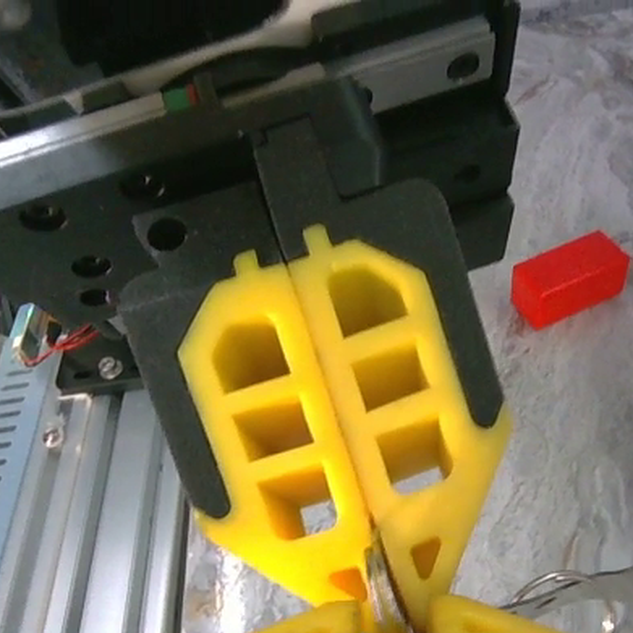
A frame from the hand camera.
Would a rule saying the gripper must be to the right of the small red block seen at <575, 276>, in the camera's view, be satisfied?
No

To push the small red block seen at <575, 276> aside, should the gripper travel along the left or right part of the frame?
Right

